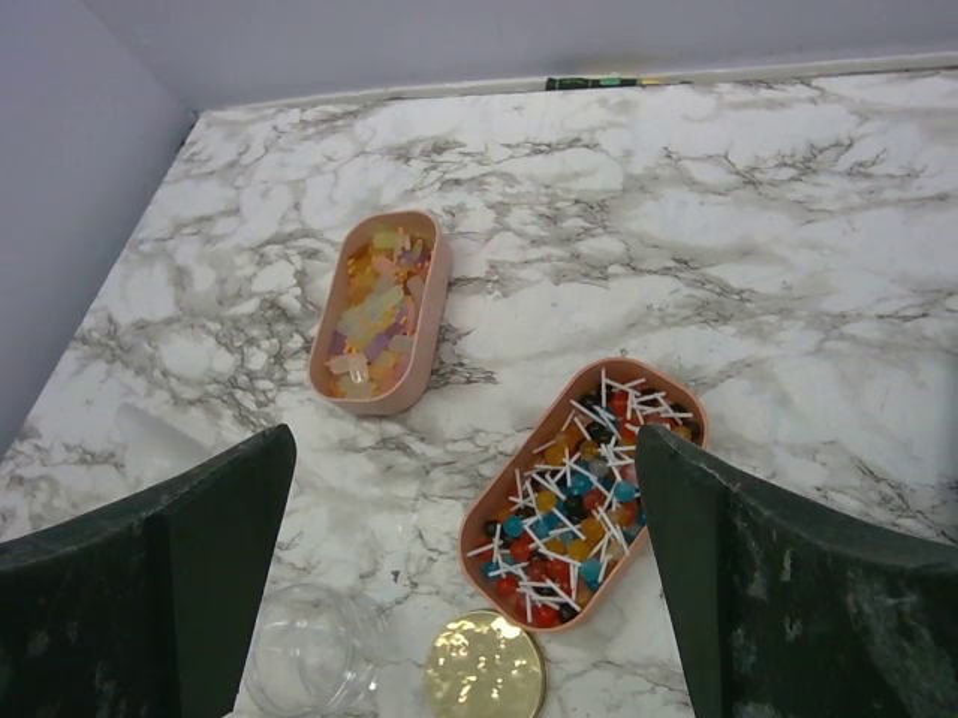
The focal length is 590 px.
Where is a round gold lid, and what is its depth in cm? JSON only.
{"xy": [482, 669], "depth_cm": 38.8}
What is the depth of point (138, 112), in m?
0.794
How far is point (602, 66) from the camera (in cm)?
59.8
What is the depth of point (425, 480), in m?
0.472
